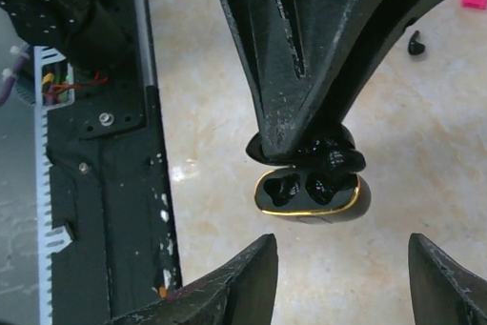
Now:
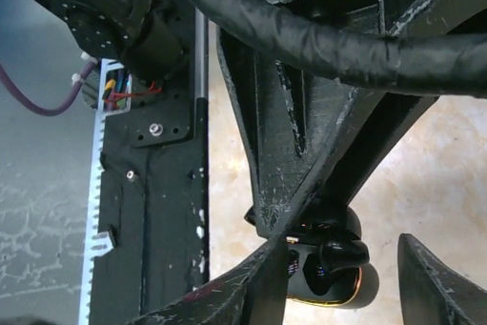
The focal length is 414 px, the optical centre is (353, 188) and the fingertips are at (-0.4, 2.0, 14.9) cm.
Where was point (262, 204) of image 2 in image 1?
[268, 127]
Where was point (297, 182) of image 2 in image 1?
[300, 101]
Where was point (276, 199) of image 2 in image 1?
[281, 120]
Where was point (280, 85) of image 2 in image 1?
[278, 17]
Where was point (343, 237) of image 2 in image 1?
[342, 146]
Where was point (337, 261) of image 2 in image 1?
[338, 170]
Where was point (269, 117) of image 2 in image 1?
[267, 51]
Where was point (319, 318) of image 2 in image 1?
[294, 281]
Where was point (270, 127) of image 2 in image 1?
[268, 58]
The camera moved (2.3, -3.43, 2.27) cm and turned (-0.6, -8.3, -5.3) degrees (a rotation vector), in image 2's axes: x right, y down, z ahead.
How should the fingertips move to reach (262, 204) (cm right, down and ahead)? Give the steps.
Same point in image 1: (268, 127)
Lens distortion: small
Without the rotation = (268, 127) rotated by (0.6, 8.3, 5.3) degrees = (335, 119)
Disparity in y = 119 - 204 = -85 px
Pixels from centre = 119 - 188 = -69 px
Depth = (focal length * move down - pixels from centre * move ahead) / disparity = (414 * (-3.43) - (-69) * 2.27) / (-85) = (-1420.02 - (-156.63)) / (-85) = -1263.39 / (-85) = 14.9 cm
Right of the camera = (x - centre x) * depth / focal length = (262 - 353) * 14.9 / 414 = -3.3 cm
Down from the camera = (y - centre y) * depth / focal length = (204 - 188) * 14.9 / 414 = 0.6 cm
Offset = (right, down, depth) - fingertips = (-3.3, 0.6, 14.9) - (-0.4, 2.0, 14.9) = (-2.9, -1.4, 0.0) cm
Between the fingers? maybe
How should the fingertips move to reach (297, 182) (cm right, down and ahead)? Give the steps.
Same point in image 1: (300, 101)
Lens distortion: small
Without the rotation = (300, 101) rotated by (0.6, 8.3, 5.3) degrees = (369, 95)
Disparity in y = 95 - 182 = -87 px
Pixels from centre = 95 - 188 = -93 px
Depth = (focal length * move down - pixels from centre * move ahead) / disparity = (414 * (-3.43) - (-93) * 2.27) / (-87) = (-1420.02 - (-211.11)) / (-87) = -1208.91 / (-87) = 13.9 cm
Right of the camera = (x - centre x) * depth / focal length = (297 - 353) * 13.9 / 414 = -1.9 cm
Down from the camera = (y - centre y) * depth / focal length = (182 - 188) * 13.9 / 414 = -0.2 cm
Offset = (right, down, depth) - fingertips = (-1.9, -0.2, 13.9) - (-0.4, 2.0, 14.9) = (-1.5, -2.2, -1.0) cm
Between the fingers? no
